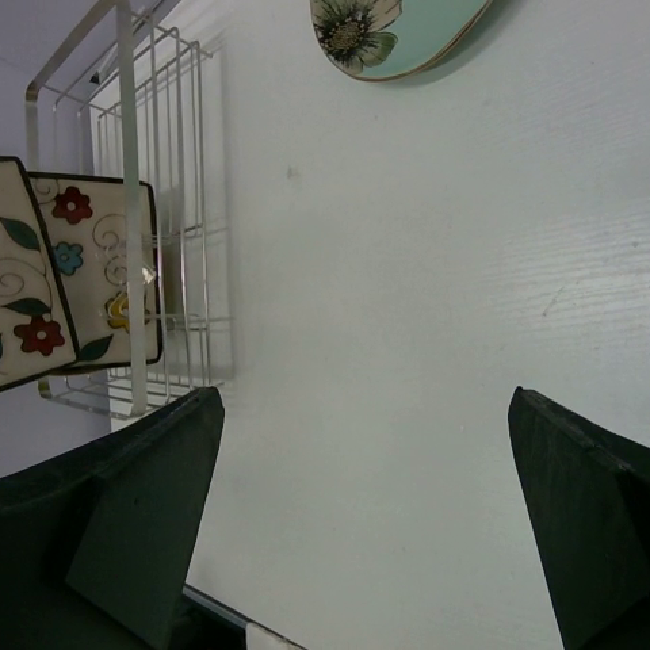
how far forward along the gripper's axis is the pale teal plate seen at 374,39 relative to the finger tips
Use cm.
around 33.5 cm
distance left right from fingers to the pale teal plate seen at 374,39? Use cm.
right: 0.7 cm
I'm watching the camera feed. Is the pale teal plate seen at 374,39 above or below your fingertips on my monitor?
above
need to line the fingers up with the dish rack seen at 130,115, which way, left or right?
left
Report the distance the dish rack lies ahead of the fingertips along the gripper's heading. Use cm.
around 37.1 cm
